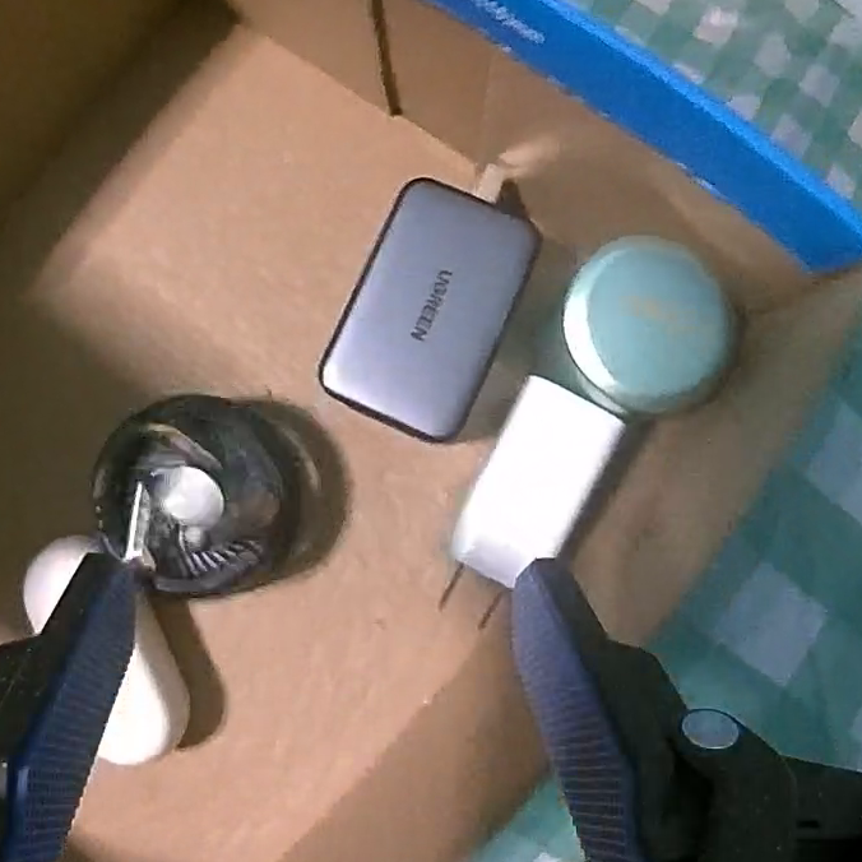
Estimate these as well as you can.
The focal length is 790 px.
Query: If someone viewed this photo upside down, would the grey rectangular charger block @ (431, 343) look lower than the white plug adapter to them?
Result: Yes.
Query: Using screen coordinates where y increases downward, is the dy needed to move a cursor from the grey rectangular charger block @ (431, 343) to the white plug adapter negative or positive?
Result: Positive.
